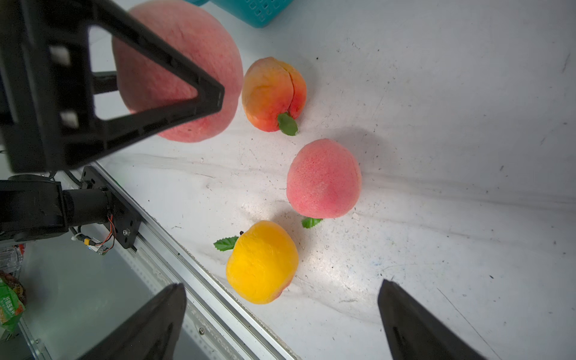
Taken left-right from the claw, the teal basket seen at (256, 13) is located 3.0cm left.
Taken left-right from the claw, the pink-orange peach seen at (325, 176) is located 3.6cm right.
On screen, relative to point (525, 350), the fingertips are higher.
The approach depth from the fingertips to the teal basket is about 22.8cm.
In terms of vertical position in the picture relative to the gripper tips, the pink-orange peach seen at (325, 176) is further up.
